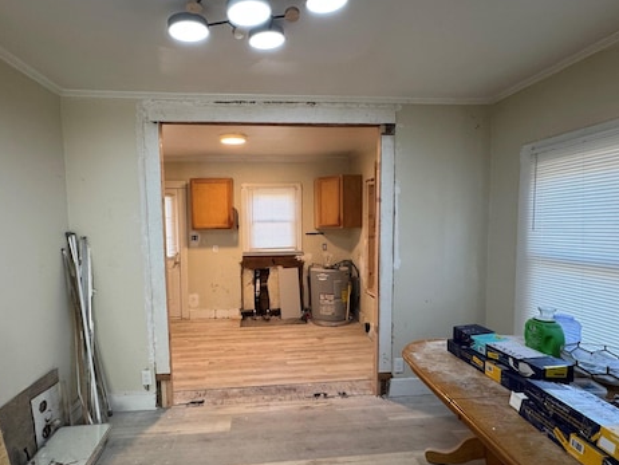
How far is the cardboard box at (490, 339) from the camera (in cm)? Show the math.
Edge pixels: (470, 344), (506, 339)
Actual size ≈ 17.4 cm
Size in the image = √((506 − 470)² + (344 − 339)²) = 36 px
Focal length ≈ 330 px
Distance = focal length × actual size ÷ size in the image = 330 × 17.4 ÷ 36 = 159.5 cm
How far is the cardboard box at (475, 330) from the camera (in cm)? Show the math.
Edge pixels: (452, 334), (494, 332)
Actual size ≈ 22.0 cm
Size in the image = √((494 − 452)² + (334 − 332)²) = 42 px
Distance = focal length × actual size ÷ size in the image = 330 × 22.0 ÷ 42 = 172.9 cm
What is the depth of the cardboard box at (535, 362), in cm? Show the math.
Edge pixels: (486, 344), (573, 380)
Actual size ≈ 37.8 cm
Size in the image = √((573 − 486)² + (380 − 344)²) = 94 px
Distance = focal length × actual size ÷ size in the image = 330 × 37.8 ÷ 94 = 132.7 cm
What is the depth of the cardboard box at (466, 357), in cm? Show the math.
Edge pixels: (446, 342), (485, 365)
Actual size ≈ 21.6 cm
Size in the image = √((485 − 446)² + (365 − 342)²) = 45 px
Distance = focal length × actual size ÷ size in the image = 330 × 21.6 ÷ 45 = 158.4 cm
